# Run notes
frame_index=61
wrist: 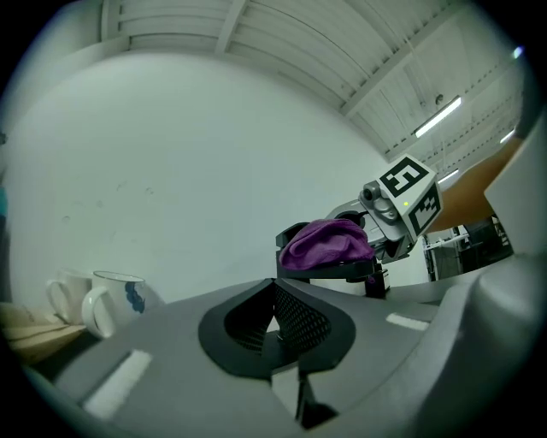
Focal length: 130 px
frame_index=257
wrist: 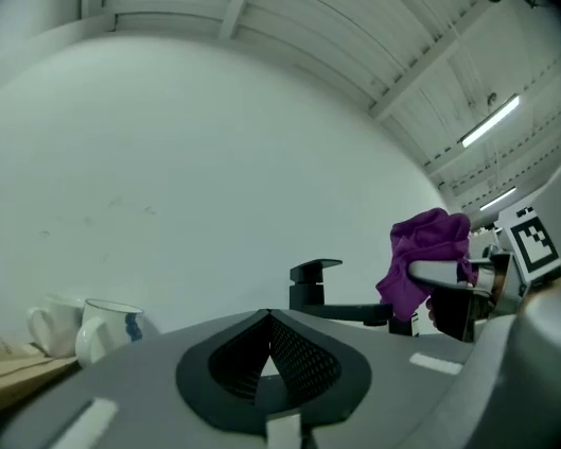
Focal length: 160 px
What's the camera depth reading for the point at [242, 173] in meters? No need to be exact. 0.35
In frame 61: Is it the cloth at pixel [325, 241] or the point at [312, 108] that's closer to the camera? cloth at pixel [325, 241]
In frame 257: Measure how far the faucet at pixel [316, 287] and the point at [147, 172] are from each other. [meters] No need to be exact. 0.37
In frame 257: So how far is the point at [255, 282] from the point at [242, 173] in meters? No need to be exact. 0.24
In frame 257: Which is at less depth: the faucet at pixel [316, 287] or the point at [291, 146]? faucet at pixel [316, 287]
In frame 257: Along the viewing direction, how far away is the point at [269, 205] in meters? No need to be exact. 0.35
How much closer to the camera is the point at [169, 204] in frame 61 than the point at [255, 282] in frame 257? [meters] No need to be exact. 0.06
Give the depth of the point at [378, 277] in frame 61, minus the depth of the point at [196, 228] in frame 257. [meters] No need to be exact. 0.07
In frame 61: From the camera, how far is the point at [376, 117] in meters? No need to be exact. 1.86
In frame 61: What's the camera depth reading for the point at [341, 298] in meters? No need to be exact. 0.07
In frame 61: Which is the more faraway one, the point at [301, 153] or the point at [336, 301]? point at [301, 153]
